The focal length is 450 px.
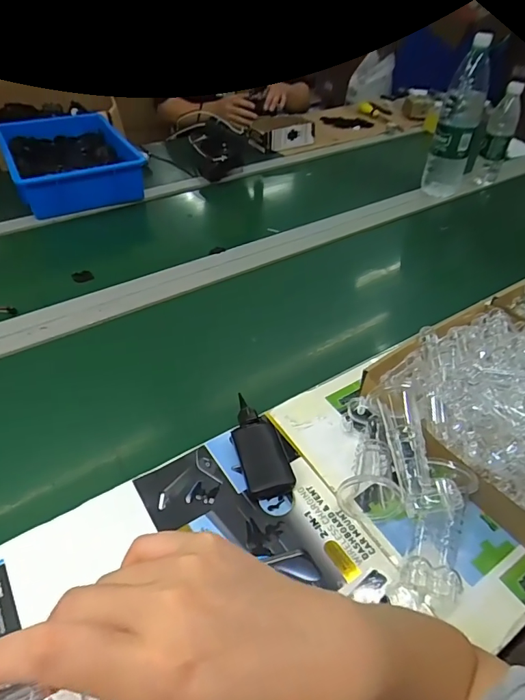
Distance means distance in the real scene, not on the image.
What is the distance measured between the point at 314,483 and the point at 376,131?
134.8 centimetres

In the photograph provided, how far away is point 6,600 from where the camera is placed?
0.42 metres

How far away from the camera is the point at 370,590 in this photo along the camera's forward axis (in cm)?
43.8

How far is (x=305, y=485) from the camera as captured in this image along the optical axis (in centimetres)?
51.9

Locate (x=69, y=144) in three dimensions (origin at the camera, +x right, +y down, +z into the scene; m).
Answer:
(-0.525, -0.559, 1.215)

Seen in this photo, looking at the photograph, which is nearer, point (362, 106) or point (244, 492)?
point (244, 492)

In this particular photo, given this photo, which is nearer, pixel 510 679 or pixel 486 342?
pixel 510 679

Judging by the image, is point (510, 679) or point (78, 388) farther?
point (78, 388)

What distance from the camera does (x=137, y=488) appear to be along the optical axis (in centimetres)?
50.3

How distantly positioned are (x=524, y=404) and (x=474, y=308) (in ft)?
0.77

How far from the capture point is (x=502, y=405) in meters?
0.51

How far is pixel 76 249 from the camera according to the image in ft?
3.67

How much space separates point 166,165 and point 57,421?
89.0 centimetres

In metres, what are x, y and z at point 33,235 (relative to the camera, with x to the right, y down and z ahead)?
(-0.522, -0.262, 1.020)

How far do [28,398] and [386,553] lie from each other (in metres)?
0.68

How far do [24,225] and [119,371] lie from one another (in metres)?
0.39

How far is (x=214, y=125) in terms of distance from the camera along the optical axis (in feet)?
3.82

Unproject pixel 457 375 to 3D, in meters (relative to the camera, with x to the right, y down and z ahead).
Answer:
(0.238, 0.031, 0.545)

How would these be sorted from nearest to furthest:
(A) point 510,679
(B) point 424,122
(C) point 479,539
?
(A) point 510,679
(C) point 479,539
(B) point 424,122

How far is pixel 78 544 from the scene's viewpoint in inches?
18.06

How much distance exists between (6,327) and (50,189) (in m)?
0.38

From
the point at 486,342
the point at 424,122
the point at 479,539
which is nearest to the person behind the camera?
the point at 479,539

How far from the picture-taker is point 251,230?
1.52 metres
